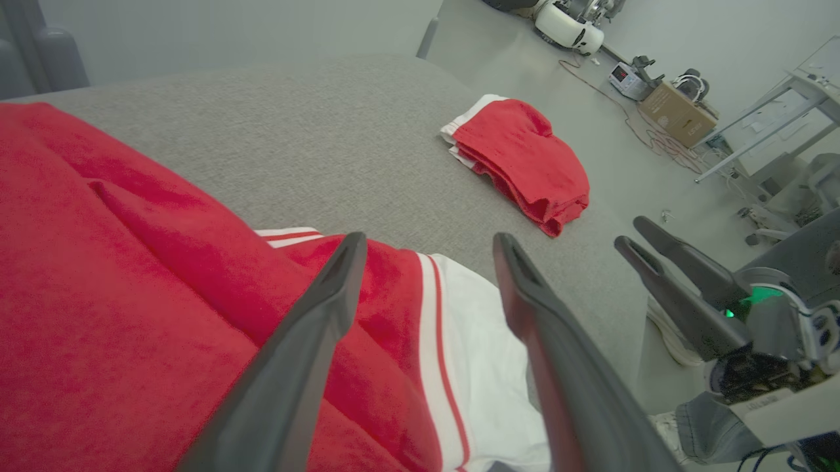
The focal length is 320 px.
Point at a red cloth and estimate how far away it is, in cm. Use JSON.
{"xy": [506, 139], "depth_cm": 34.5}
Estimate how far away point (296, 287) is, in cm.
16.1
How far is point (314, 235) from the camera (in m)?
0.21
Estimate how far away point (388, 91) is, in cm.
38.0
